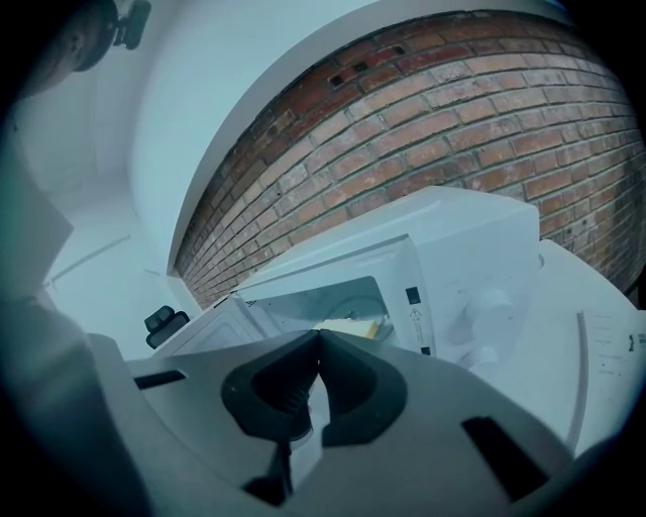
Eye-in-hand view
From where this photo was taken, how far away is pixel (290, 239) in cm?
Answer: 55.6
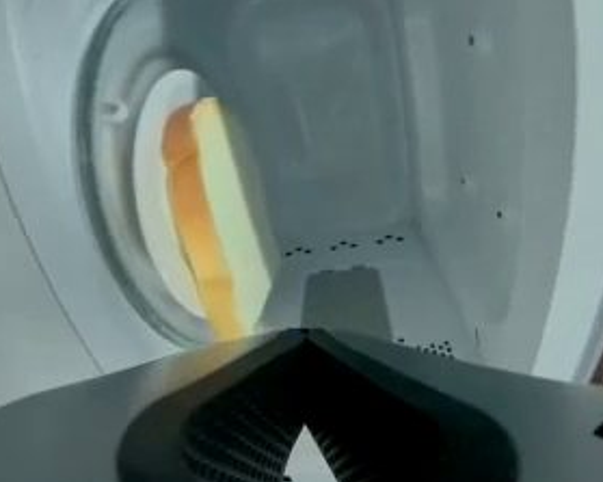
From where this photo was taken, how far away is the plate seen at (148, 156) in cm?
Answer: 15.6
